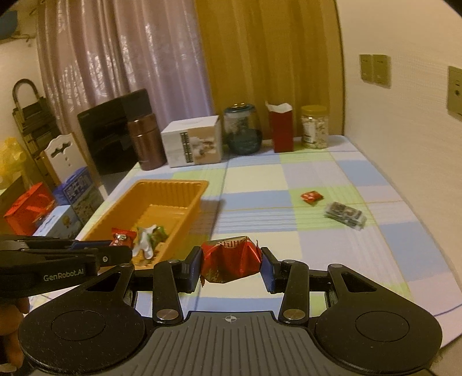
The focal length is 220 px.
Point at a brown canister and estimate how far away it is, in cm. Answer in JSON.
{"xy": [145, 133], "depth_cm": 69.0}
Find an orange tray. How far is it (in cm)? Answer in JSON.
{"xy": [169, 204], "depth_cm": 54.3}
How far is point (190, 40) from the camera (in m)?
1.234
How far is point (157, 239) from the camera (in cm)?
42.8
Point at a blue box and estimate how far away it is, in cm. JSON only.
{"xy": [61, 224], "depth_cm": 73.5}
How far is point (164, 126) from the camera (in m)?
1.626
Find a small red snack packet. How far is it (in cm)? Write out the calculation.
Position in the image: (230, 259)
Endpoints: (227, 238), (233, 280)
Span in the image = √((233 - 227)² + (280 - 238)²) = 42 px
Actual span ≈ 2.7 cm
Depth = focal length · actual span / span in the image = 220 · 2.7 / 42 = 14.1 cm
